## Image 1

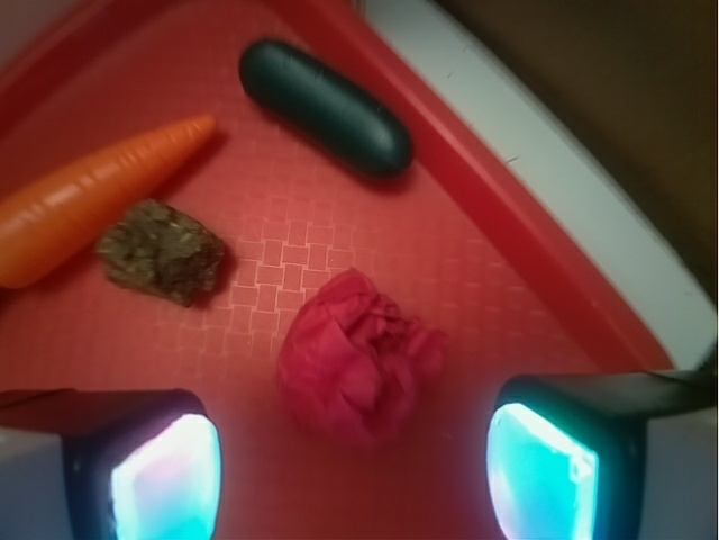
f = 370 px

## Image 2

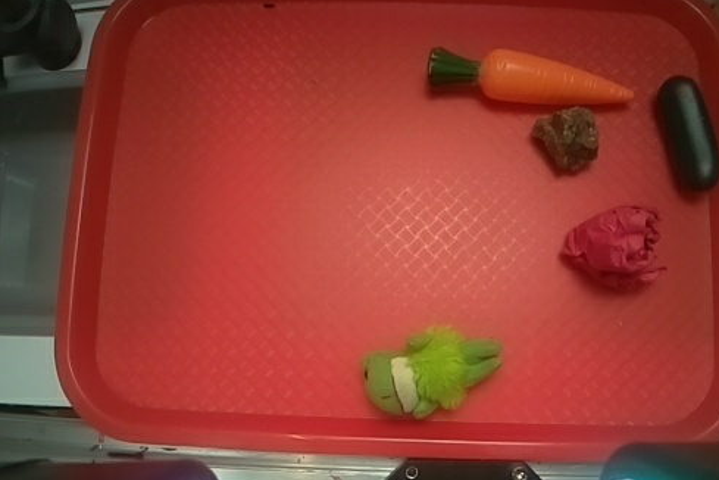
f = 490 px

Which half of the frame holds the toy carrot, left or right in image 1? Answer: left
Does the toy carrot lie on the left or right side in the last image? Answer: right
